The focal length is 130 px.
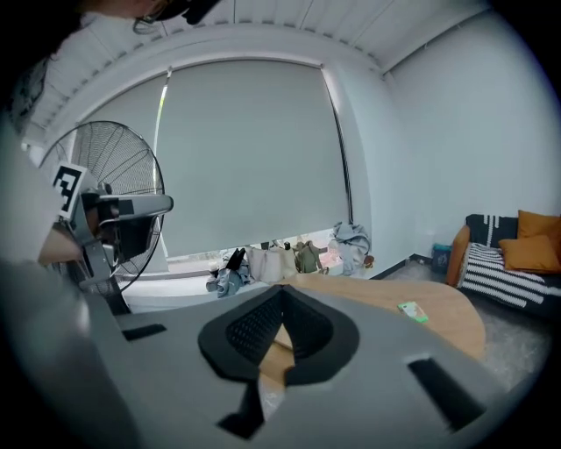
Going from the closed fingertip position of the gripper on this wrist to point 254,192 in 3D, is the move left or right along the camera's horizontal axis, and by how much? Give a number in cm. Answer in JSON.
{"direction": "left", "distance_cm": 21.1}

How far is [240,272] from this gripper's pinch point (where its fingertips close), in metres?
0.87

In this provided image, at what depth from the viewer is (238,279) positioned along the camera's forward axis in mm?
850

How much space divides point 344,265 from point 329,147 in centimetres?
109.7

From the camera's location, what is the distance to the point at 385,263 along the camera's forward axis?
1.15 meters

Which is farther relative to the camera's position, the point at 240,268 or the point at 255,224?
the point at 255,224

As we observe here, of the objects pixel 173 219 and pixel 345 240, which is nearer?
pixel 173 219

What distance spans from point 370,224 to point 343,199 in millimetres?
364

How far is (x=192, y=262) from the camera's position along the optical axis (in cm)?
118.9

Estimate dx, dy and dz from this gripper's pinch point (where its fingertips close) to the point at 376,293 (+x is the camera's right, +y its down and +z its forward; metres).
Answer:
(0.452, 0.284, 0.389)

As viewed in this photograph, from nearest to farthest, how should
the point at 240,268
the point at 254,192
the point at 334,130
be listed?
the point at 240,268
the point at 254,192
the point at 334,130

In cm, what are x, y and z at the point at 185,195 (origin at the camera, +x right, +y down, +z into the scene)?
(-76.4, -20.4, 90.1)

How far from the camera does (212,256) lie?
1086 millimetres

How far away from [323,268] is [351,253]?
0.28 metres

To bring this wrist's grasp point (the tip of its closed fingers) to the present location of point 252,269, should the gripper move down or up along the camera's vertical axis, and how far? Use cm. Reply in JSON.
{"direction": "down", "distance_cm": 30.6}

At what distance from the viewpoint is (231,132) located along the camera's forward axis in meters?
0.93

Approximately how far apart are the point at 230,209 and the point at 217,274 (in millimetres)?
515

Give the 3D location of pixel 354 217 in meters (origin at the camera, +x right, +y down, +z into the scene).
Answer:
(0.737, -0.047, 1.235)

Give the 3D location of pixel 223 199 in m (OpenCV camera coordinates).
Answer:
(-0.462, -0.175, 0.980)

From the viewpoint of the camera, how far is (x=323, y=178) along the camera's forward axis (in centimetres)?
117.2

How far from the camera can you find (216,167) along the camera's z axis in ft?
3.09

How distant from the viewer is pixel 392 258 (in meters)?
1.17

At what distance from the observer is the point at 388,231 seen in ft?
3.65

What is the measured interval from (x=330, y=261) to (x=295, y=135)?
1149 millimetres

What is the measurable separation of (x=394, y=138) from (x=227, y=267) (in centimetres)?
206.3

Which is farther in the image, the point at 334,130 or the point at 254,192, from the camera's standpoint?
the point at 334,130

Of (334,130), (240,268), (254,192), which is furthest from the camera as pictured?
(334,130)
